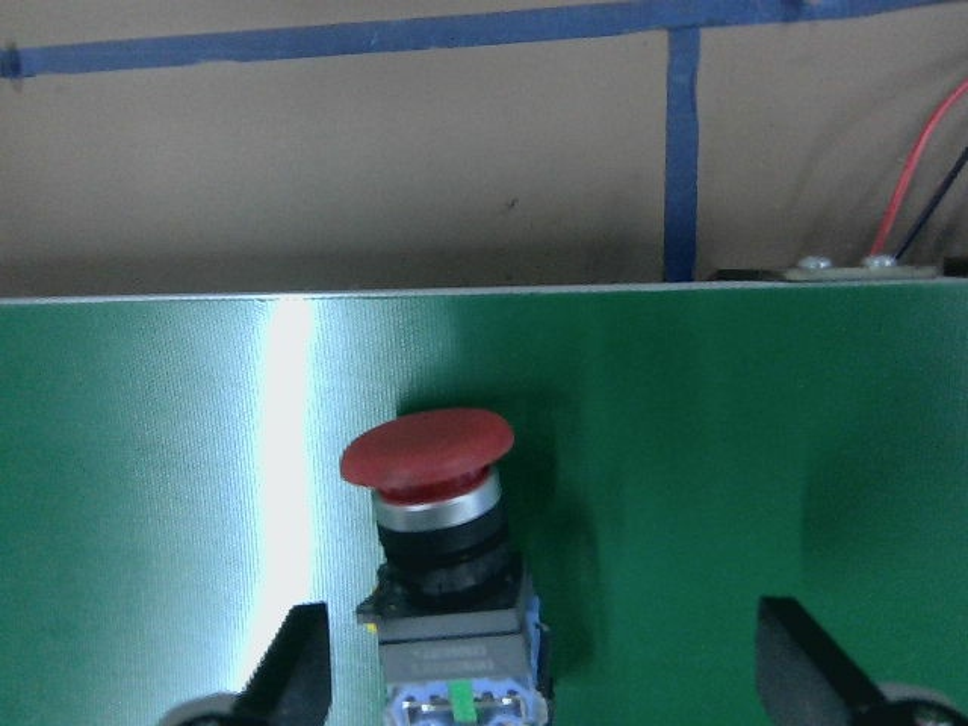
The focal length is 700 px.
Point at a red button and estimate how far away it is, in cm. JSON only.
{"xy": [425, 457], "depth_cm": 15.0}
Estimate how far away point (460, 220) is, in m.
0.239
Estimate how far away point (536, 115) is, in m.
0.232
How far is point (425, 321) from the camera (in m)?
0.174
